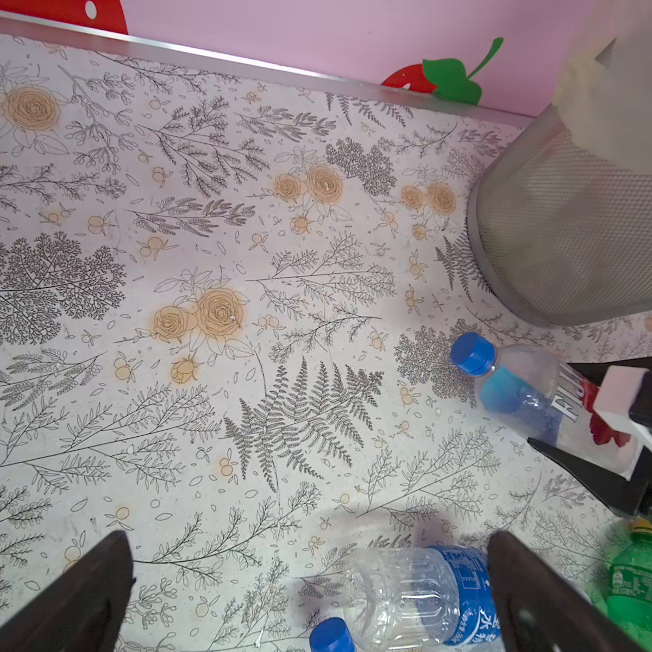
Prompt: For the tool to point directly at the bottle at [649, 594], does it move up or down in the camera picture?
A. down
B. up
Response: A

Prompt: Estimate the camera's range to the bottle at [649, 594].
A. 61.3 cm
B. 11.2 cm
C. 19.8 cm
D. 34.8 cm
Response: D

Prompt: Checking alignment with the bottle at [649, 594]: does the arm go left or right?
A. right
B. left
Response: A

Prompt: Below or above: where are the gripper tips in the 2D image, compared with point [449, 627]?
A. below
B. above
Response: B

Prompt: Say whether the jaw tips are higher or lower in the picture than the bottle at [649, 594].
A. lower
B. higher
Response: B

